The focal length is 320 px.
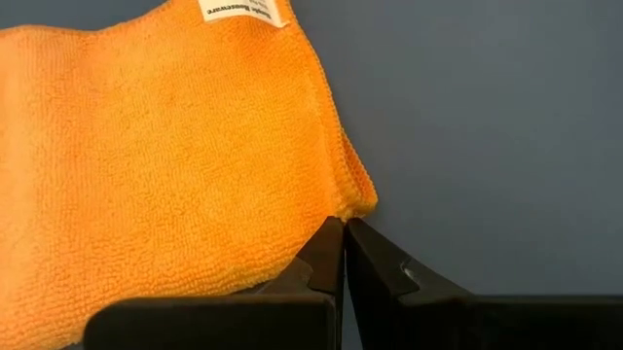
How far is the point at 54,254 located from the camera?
0.116 m

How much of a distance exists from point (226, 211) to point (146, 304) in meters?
0.087

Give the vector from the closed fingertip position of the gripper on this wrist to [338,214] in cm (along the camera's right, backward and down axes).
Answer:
(-0.1, -0.7, -0.6)

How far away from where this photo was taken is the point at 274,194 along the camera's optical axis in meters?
0.122

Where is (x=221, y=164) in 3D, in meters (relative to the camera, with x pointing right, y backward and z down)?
(-0.038, -0.129, -0.005)

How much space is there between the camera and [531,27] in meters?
0.159

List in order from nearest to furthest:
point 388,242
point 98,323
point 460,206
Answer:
1. point 98,323
2. point 388,242
3. point 460,206

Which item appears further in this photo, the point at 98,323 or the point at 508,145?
the point at 508,145

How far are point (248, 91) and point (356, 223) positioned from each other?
0.264 ft

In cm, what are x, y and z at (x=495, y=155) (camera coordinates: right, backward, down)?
(7.8, -13.4, -1.0)

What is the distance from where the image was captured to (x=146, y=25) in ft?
0.514

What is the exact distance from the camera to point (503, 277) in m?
0.115

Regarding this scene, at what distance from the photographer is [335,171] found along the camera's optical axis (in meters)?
0.121

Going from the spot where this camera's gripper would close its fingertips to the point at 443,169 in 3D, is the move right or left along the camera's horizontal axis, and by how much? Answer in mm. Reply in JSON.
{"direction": "right", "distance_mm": 44}

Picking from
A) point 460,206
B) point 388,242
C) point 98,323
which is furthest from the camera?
point 460,206

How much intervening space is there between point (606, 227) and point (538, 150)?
0.123ft

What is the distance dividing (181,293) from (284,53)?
11.0 centimetres

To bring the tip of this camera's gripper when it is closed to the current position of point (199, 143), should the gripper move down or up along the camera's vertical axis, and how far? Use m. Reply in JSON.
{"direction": "up", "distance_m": 0.034}

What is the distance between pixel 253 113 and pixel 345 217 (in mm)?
61

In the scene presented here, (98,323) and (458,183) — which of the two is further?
(458,183)

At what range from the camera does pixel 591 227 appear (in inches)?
4.72

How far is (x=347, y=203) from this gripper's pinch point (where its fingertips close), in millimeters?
13

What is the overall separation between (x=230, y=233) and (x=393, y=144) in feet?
0.256

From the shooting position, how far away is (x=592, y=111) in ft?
0.455

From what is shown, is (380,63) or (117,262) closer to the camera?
(117,262)

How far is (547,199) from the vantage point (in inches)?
4.93

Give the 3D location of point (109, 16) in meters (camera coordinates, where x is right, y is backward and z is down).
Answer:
(-0.120, -0.183, -0.095)
